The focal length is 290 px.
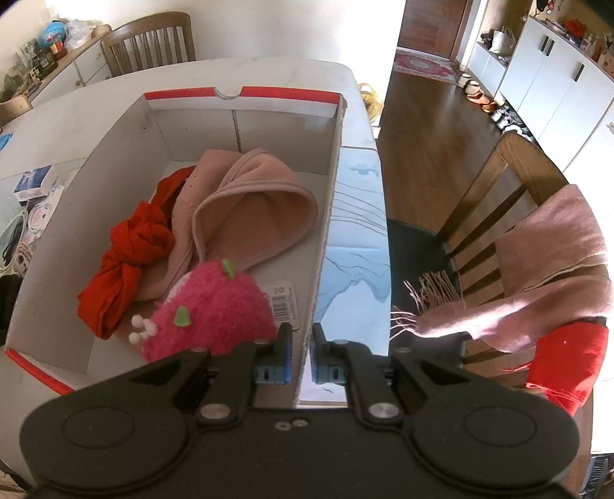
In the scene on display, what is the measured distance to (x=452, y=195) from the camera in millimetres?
1264

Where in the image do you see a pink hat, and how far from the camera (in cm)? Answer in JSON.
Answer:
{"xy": [250, 215], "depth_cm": 25.6}

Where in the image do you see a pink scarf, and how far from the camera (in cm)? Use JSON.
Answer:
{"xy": [537, 276], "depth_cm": 33.9}

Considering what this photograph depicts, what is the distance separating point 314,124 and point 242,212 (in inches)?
4.27

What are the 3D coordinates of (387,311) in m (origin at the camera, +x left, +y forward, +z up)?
(-0.077, 0.249, -0.043)

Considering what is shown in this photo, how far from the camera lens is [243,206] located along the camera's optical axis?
255 millimetres

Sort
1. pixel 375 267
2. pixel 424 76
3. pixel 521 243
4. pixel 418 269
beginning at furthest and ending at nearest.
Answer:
pixel 424 76, pixel 418 269, pixel 521 243, pixel 375 267

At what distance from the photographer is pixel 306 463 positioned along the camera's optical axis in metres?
0.04

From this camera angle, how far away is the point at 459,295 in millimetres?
581

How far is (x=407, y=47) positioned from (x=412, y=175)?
193.8 cm

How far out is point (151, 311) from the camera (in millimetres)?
218

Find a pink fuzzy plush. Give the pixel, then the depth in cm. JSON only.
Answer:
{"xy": [215, 311], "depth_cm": 14.7}

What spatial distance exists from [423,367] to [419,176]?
1.43 metres

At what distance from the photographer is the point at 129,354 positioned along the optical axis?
215 mm

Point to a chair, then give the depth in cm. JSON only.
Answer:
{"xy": [495, 215], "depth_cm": 48.6}

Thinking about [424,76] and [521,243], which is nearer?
[521,243]

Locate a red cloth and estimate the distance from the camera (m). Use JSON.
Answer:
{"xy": [127, 261], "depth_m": 0.203}

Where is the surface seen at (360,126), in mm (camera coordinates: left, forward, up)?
(-82, 365, 194)

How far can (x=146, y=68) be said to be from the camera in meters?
0.94

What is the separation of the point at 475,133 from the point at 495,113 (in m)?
0.44

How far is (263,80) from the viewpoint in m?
0.42

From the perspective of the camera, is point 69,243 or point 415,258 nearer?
point 69,243
